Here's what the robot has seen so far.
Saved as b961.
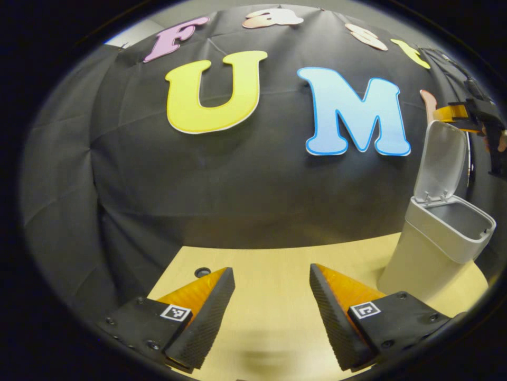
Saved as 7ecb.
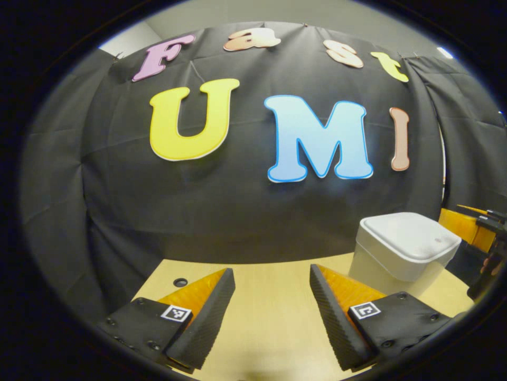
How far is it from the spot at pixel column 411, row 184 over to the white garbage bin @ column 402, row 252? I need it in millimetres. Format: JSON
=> {"value_mm": 616}
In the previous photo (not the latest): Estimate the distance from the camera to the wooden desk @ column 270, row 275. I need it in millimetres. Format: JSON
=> {"value_mm": 456}
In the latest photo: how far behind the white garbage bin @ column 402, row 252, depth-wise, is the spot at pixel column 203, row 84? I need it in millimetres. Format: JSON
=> {"value_mm": 287}
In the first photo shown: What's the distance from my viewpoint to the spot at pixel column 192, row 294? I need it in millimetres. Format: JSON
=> {"value_mm": 90}
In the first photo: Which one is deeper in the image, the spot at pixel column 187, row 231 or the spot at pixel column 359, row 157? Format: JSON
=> {"value": "spot at pixel column 187, row 231"}
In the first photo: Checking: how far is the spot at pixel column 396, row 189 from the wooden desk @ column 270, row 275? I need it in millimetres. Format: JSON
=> {"value_mm": 553}
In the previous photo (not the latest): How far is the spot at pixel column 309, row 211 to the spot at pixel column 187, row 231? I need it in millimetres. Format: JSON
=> {"value_mm": 447}
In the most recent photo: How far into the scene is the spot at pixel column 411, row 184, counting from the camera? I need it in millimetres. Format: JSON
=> {"value_mm": 523}
